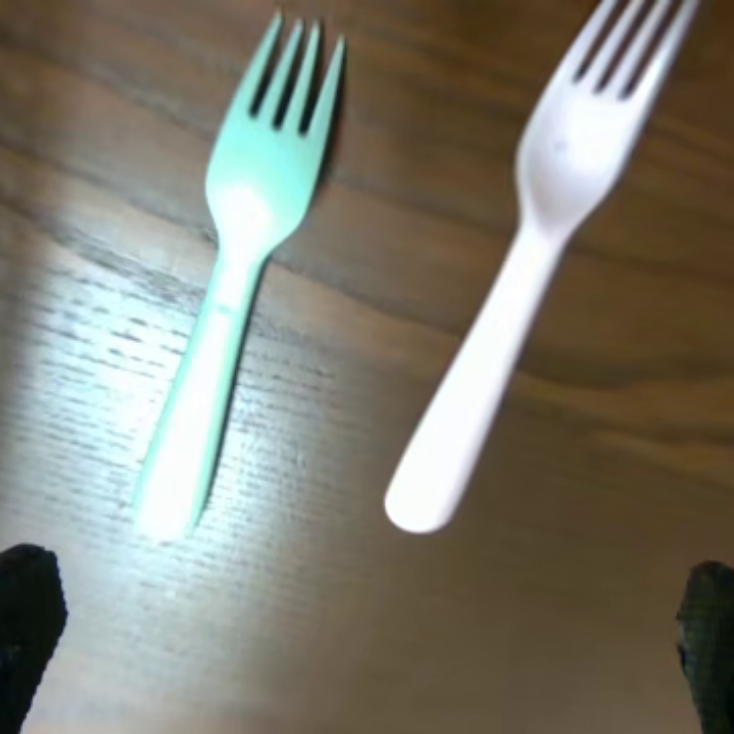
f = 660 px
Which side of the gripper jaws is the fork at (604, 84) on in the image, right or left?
right
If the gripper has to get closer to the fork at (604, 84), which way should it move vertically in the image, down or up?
up
